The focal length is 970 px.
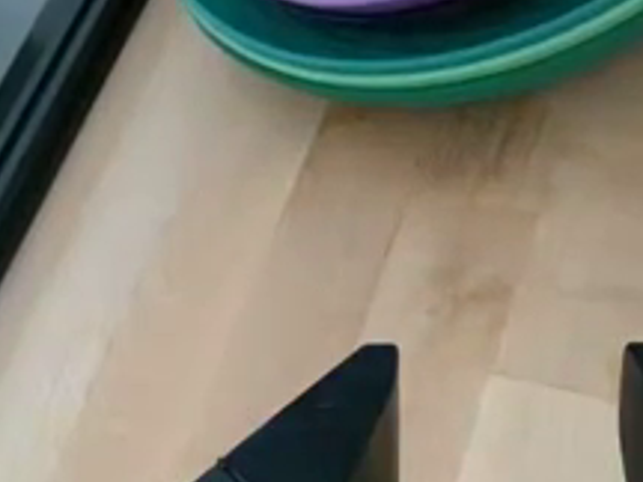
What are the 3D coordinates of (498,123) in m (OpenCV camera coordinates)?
(0.062, -0.041, 0.332)

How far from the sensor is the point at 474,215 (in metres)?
0.32

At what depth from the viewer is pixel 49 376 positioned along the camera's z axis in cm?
36.5

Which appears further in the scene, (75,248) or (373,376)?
(75,248)

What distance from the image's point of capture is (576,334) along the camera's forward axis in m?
0.29

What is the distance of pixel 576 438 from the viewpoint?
272 mm

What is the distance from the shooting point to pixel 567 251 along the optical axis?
0.30 metres

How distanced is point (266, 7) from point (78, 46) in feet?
0.39

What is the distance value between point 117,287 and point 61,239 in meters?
0.04

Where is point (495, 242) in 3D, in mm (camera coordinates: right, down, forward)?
(57, 0, 311)

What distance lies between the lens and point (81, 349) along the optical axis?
1.198 feet

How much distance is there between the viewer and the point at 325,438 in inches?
3.16

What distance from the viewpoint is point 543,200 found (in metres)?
0.31

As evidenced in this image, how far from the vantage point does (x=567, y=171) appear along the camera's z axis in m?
0.31

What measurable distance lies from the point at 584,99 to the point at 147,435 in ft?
0.61

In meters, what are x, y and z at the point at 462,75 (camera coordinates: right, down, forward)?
(0.044, -0.051, 0.293)

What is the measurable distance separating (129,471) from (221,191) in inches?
4.22

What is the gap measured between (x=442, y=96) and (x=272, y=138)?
89 mm

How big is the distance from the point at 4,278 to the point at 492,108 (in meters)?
0.20
